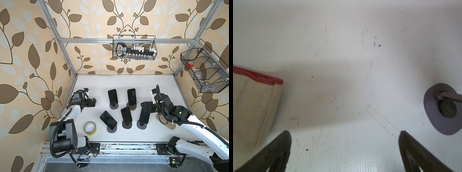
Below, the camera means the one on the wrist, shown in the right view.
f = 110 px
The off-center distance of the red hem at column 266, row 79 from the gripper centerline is 10.9 cm to the left.
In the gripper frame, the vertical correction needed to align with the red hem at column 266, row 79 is 1.5 cm up.
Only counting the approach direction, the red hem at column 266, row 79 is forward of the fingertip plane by 7.3 cm.
